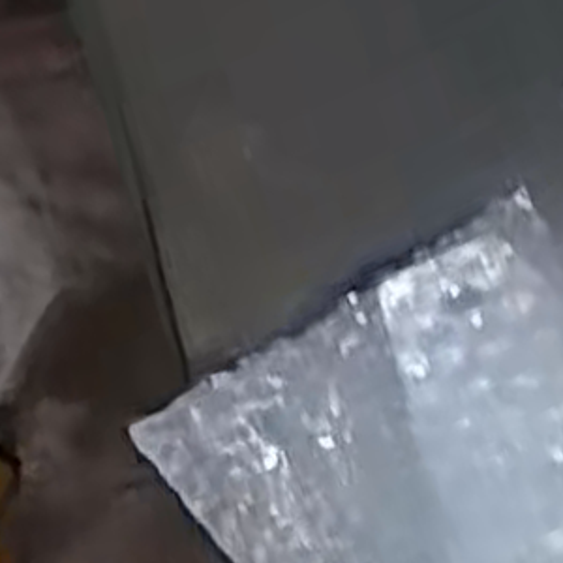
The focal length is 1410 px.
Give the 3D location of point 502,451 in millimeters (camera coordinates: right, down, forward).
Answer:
(40, 31, 262)

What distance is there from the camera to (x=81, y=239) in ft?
3.829

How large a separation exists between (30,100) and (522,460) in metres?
1.140

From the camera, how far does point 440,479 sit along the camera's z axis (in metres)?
0.260

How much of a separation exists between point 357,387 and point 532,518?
0.132ft

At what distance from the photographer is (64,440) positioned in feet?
3.710

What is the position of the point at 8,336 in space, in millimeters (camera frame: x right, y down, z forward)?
(-224, 45, 1163)

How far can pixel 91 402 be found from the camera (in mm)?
1147

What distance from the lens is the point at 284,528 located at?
0.253 meters

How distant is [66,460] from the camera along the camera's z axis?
1.126 meters

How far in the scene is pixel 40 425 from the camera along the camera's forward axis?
44.45 inches

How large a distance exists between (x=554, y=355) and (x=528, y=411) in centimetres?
1.4

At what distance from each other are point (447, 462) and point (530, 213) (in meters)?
0.063

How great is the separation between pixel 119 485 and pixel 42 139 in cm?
38.7

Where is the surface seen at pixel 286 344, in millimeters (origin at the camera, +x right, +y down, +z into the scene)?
(1, 12, 282)

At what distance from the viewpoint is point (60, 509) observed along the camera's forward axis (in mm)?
1114

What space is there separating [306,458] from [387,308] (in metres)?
0.038

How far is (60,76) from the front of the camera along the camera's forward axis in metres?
1.323
